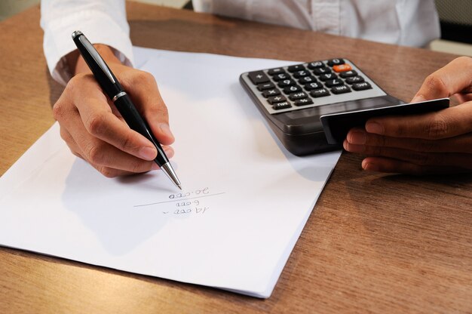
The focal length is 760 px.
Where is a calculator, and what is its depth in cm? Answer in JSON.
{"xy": [311, 99], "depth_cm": 55.5}
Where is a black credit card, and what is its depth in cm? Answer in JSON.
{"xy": [362, 116], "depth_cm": 48.7}
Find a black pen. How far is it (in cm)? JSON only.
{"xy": [121, 100], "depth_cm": 51.6}
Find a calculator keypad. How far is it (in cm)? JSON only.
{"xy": [311, 84], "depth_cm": 57.4}
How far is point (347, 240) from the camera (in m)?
0.46
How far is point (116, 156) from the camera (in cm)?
50.4
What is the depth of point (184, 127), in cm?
56.9
